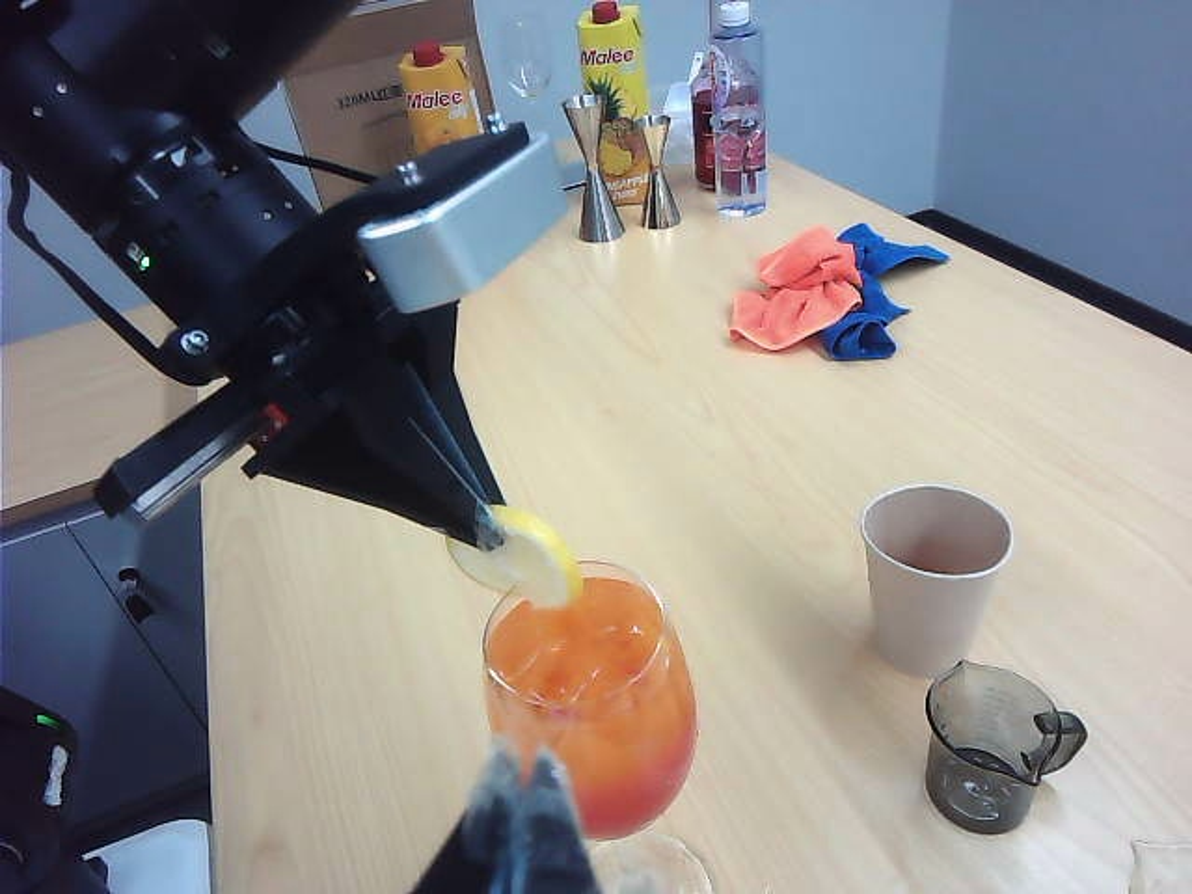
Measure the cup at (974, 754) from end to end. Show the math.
Physical span ≈ 7.7 cm
Edge pixels: (935, 804), (1032, 683)
Apparent span = √((1032 − 935)² + (804 − 683)²) = 155 px
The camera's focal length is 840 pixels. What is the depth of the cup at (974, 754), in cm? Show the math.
Depth = focal length × physical span ÷ apparent span = 840 × 7.7 ÷ 155 = 41.7 cm
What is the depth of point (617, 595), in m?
0.314
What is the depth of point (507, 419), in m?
0.764
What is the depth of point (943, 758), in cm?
40.4
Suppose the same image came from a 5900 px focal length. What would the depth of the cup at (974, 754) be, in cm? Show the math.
Depth = focal length × physical span ÷ apparent span = 5900 × 7.7 ÷ 155 = 293.1 cm
